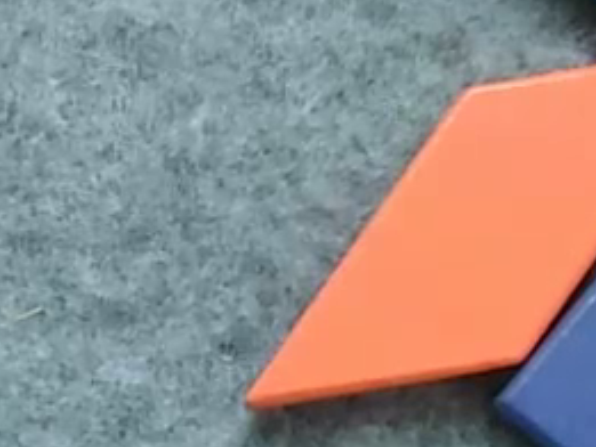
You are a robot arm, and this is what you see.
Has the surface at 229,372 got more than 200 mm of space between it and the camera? no
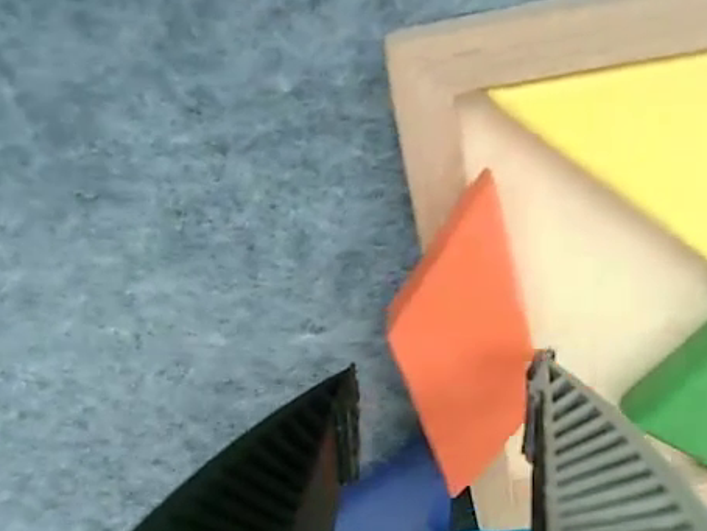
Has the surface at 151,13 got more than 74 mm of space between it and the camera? yes
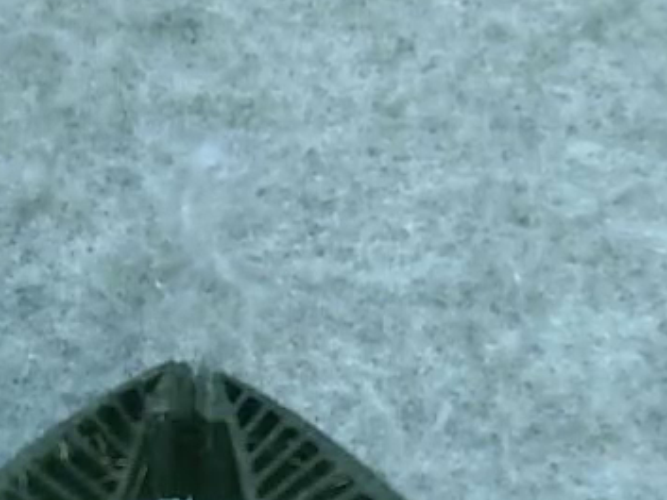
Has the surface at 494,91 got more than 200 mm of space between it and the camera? no
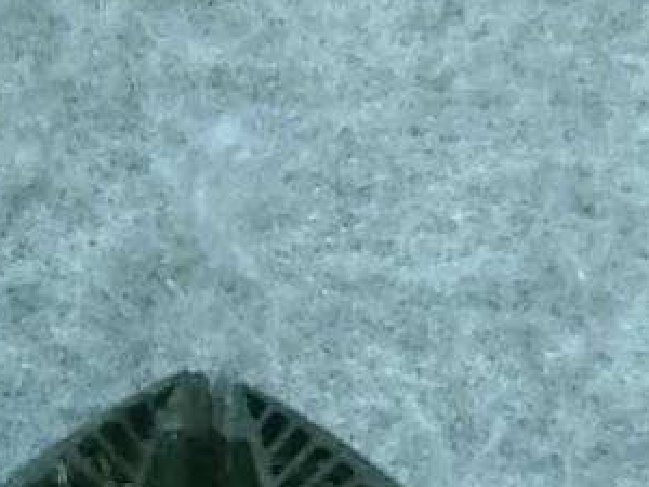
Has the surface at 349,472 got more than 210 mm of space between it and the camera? no
